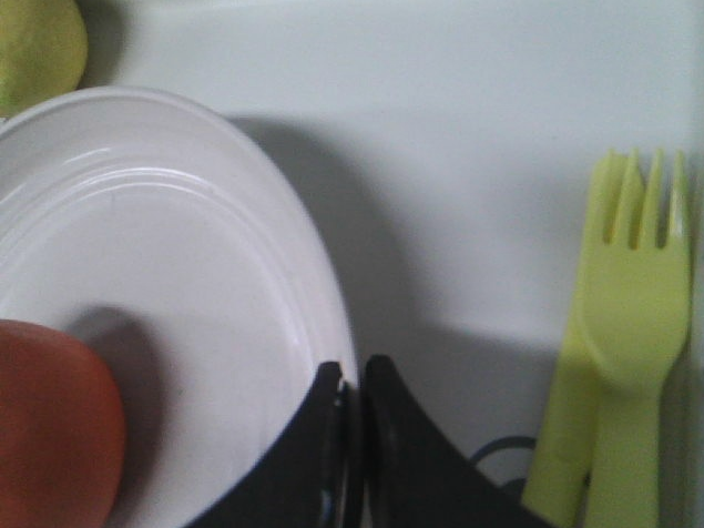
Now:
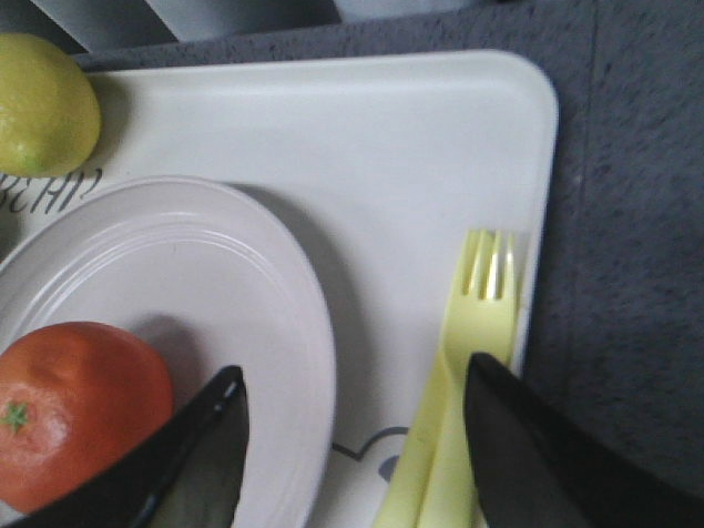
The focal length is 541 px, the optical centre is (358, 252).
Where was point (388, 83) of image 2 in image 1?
out of view
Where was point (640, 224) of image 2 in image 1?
out of view
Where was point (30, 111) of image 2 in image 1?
out of view
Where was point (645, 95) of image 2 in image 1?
out of view
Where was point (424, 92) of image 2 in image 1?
out of view
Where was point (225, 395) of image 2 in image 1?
on the gripper
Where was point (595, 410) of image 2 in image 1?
out of view
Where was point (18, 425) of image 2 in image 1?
out of view
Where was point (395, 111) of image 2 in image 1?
out of view
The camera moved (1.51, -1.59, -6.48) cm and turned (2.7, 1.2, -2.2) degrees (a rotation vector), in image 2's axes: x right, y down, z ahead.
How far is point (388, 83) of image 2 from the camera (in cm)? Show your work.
Match in image 1: out of view, so can't triangulate
Depth by eye ≈ 24.6 cm
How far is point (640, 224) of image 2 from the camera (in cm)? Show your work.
Match in image 1: out of view, so can't triangulate
Depth by eye ≈ 18.9 cm
